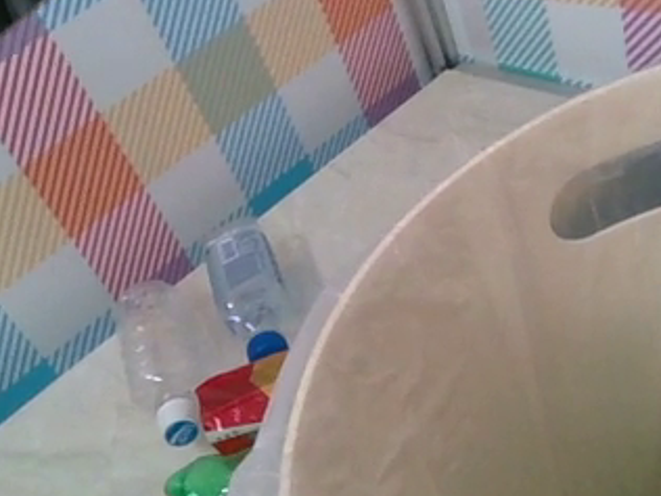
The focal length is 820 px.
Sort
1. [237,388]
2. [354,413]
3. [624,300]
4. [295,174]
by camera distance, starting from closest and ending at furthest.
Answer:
[354,413] < [624,300] < [237,388] < [295,174]

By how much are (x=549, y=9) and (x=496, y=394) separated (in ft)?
1.968

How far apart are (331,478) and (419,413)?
0.195 ft

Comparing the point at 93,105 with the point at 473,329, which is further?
the point at 93,105

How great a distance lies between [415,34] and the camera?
945mm

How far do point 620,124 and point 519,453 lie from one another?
128 mm

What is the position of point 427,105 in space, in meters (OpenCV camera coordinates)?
(0.104, -0.153, 0.878)

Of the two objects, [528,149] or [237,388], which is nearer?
[528,149]

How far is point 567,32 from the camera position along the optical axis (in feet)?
2.632

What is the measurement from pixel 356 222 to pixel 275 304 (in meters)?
0.136

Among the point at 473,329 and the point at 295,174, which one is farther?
the point at 295,174

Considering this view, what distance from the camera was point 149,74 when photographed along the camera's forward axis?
0.773 metres

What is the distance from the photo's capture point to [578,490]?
341mm

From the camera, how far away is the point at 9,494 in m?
0.664

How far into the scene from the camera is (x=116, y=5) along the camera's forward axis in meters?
0.731

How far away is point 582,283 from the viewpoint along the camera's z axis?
298 mm

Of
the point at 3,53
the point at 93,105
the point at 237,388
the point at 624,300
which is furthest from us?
the point at 93,105

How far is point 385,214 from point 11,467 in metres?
0.390

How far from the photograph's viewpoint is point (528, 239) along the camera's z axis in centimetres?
27.9

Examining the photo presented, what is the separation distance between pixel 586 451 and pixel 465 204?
0.136 metres

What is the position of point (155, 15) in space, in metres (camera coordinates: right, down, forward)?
(-0.163, -0.216, 0.758)

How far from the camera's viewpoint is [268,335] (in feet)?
2.083

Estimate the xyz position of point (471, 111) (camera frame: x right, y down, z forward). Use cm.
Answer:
(14.5, -14.0, 84.0)
